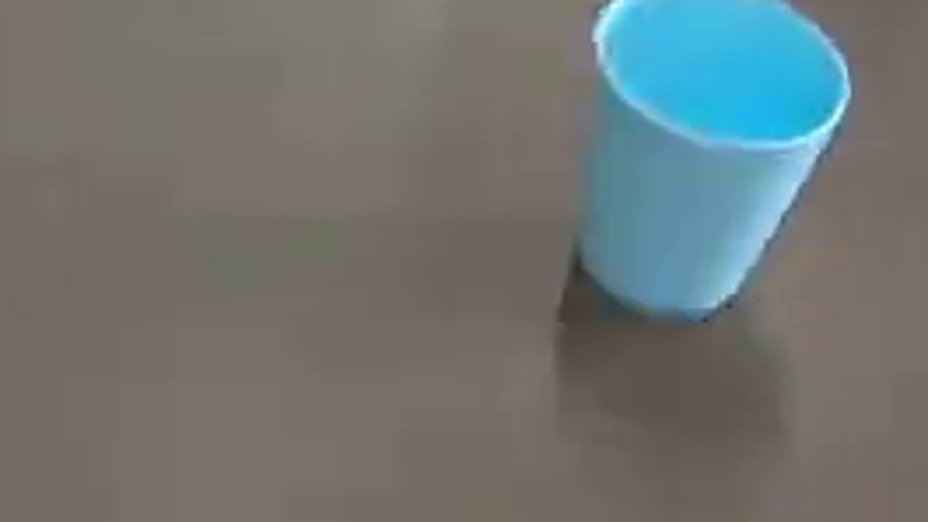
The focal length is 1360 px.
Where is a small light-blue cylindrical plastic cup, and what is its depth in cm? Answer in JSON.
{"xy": [719, 82], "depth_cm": 43.8}
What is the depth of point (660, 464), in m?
0.406
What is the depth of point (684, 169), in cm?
38.8
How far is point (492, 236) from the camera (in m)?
0.449
